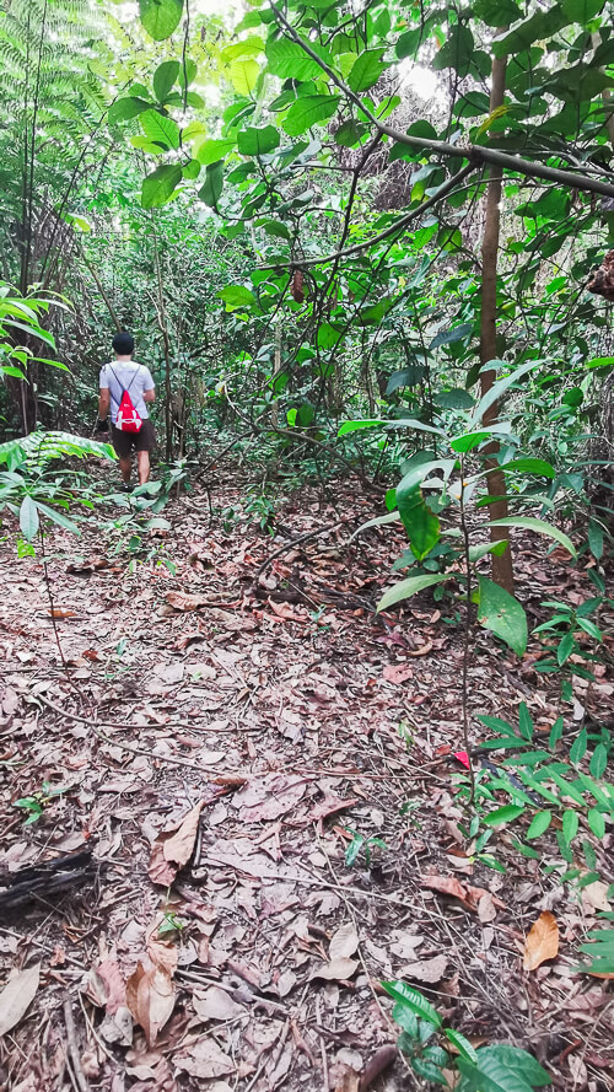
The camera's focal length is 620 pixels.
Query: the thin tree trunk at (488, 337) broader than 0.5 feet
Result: no
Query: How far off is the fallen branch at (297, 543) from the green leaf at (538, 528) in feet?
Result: 8.6 feet
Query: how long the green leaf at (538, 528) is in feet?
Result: 0.9 feet
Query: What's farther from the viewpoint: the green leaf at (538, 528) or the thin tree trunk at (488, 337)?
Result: the thin tree trunk
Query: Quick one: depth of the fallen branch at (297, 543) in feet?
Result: 14.4 feet
